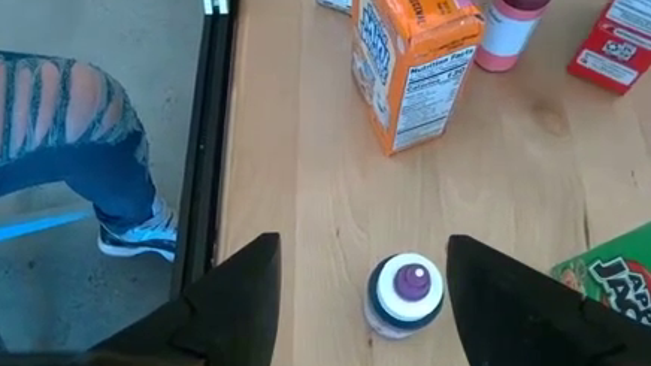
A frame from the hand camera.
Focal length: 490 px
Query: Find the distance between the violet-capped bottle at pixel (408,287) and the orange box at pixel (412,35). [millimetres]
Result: 111
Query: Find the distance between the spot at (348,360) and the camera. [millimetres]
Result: 286
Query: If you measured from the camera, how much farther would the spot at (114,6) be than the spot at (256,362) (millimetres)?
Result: 1336
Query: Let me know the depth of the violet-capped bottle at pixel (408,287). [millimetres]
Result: 199
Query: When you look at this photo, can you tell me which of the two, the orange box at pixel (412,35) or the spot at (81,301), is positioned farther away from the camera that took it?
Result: spot at (81,301)
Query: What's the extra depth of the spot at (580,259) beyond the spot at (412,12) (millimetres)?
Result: 39
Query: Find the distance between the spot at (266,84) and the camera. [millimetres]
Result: 358
